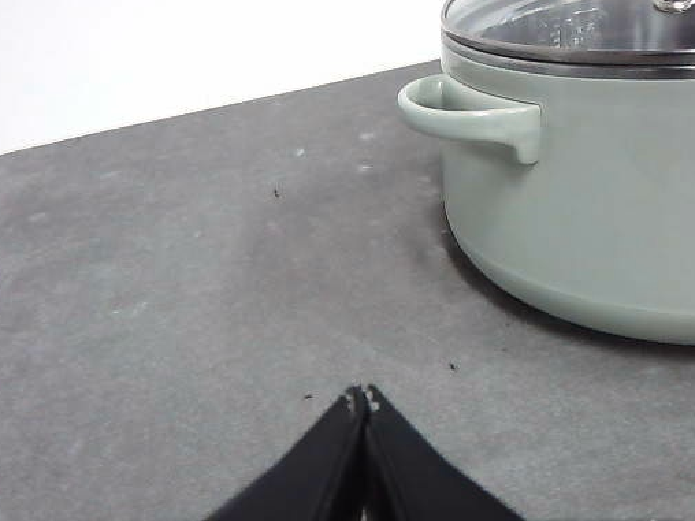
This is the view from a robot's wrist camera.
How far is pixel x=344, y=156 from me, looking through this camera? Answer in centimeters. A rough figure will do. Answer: The camera is 55 centimeters from pixel x=344, y=156.
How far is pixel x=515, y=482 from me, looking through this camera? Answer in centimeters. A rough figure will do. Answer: The camera is 24 centimeters from pixel x=515, y=482.
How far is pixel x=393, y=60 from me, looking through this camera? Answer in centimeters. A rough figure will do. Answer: The camera is 78 centimeters from pixel x=393, y=60.
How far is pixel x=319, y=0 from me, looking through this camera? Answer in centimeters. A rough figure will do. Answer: The camera is 73 centimeters from pixel x=319, y=0.
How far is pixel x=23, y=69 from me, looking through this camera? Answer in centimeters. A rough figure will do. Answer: The camera is 70 centimeters from pixel x=23, y=69.
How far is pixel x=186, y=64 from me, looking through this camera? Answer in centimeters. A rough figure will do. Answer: The camera is 73 centimeters from pixel x=186, y=64.
